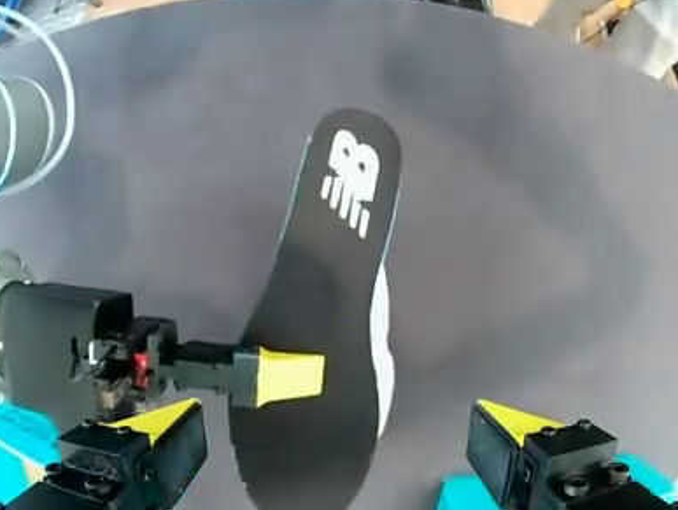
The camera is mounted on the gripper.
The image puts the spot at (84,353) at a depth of 13.7 cm.
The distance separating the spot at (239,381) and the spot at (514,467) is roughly 13.7 cm.
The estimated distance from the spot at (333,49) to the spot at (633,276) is 52.3 cm.
